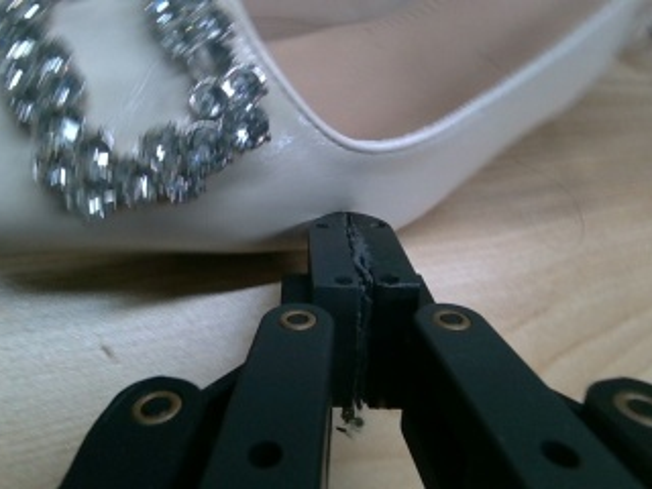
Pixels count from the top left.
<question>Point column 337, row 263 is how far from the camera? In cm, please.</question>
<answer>8.4cm.</answer>
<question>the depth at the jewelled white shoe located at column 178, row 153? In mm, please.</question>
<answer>The jewelled white shoe located at column 178, row 153 sits about 71mm away.</answer>
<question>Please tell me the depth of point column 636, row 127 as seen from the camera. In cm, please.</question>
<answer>That's 19.3cm.</answer>
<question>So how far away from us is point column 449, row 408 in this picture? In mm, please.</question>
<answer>63mm or so.</answer>
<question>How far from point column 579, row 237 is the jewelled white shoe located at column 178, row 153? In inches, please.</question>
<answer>The distance is about 5.5in.</answer>
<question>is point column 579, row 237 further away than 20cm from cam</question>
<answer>Nope.</answer>
